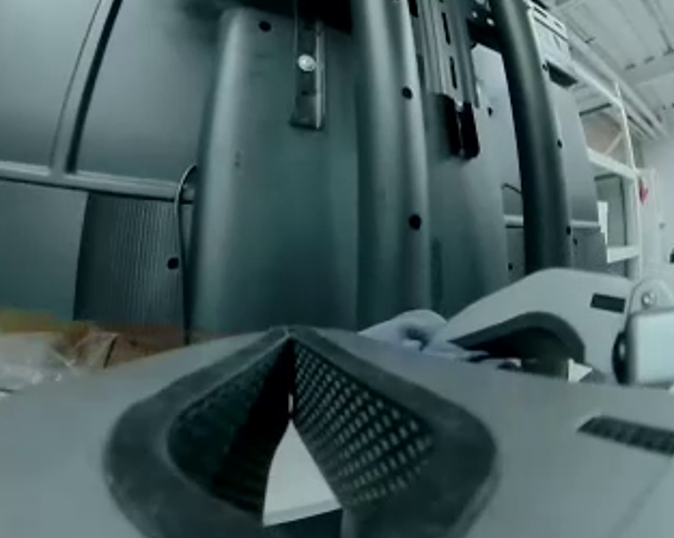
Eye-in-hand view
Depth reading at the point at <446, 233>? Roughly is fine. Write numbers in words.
thirteen inches

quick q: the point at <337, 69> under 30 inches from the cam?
yes

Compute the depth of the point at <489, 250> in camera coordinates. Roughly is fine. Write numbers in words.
fifteen inches

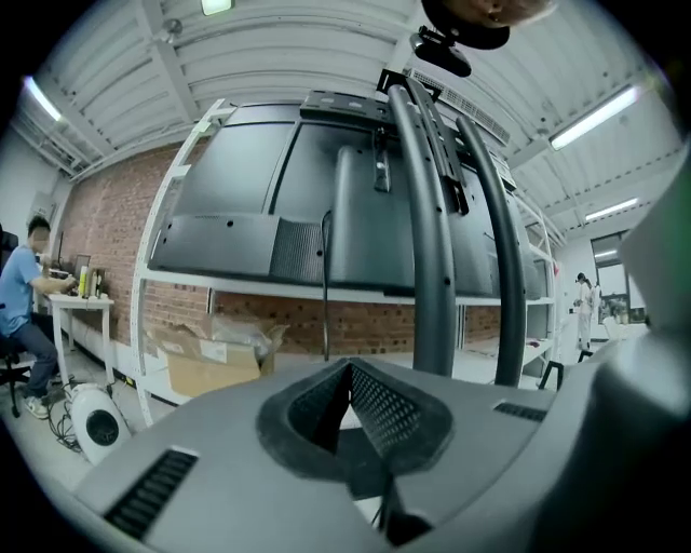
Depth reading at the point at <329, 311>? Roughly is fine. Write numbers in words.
forty-five inches

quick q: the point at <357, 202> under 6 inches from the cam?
no

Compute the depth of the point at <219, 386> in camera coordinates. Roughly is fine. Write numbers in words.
fourteen inches

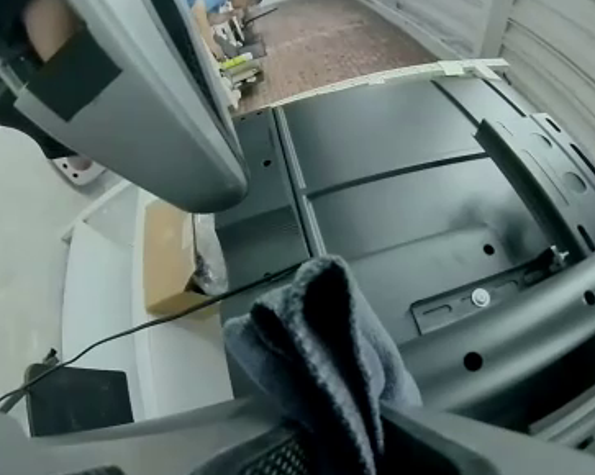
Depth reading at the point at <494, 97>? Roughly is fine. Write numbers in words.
sixteen inches

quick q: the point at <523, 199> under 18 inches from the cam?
yes

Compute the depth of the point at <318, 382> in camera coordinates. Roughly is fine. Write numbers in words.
three inches

